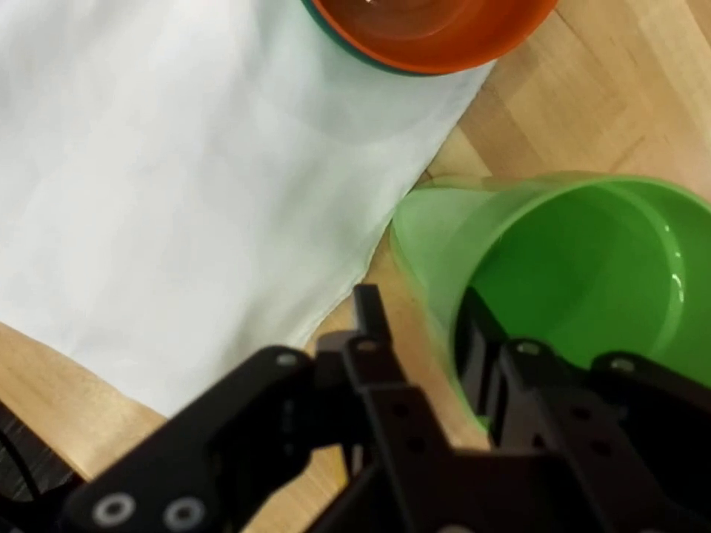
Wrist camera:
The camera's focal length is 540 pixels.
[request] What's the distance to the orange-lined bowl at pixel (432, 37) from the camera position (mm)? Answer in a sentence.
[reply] In camera coordinates, the orange-lined bowl at pixel (432, 37) has a depth of 274 millimeters.
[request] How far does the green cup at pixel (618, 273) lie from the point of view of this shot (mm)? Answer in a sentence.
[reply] The camera's distance to the green cup at pixel (618, 273) comes out to 210 millimeters.
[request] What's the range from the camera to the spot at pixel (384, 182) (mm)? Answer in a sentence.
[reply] Measured from the camera, the spot at pixel (384, 182) is 292 millimeters away.
